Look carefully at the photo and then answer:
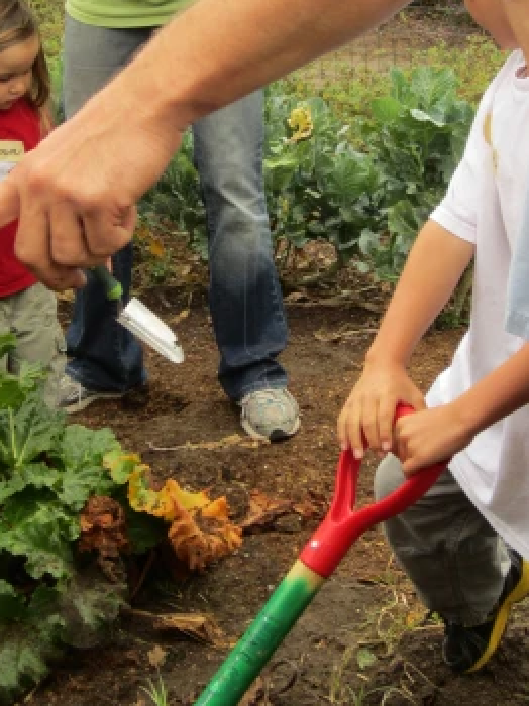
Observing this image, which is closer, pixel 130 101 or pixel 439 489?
pixel 130 101

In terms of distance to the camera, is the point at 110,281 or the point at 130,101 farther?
the point at 110,281

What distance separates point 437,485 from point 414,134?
2.08 meters

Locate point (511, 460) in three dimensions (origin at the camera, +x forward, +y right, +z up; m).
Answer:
(2.58, 0.37, -0.16)

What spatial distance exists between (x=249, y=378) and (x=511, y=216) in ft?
5.77

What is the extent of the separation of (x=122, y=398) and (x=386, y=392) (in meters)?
2.02

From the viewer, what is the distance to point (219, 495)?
3.92 meters

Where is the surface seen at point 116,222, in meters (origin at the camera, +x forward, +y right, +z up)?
(1.51, -0.13, 0.12)

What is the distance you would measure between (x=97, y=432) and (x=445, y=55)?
16.3 ft

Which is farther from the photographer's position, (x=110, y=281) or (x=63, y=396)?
(x=63, y=396)

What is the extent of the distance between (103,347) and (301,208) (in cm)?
89

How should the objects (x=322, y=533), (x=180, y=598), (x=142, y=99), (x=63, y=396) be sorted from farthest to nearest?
(x=63, y=396), (x=180, y=598), (x=322, y=533), (x=142, y=99)

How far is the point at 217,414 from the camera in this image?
4358 millimetres

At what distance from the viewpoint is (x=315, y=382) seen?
4560mm

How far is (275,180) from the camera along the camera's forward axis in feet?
15.8

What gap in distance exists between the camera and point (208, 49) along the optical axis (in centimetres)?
140

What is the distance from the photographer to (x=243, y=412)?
424 cm

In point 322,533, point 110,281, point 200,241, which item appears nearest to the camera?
point 322,533

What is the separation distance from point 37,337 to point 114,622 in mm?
919

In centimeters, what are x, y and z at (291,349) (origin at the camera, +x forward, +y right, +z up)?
(479, 8, 1)

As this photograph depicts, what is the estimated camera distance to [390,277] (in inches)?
189

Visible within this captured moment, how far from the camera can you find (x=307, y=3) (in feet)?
4.42

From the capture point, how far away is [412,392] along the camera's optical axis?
2538 millimetres
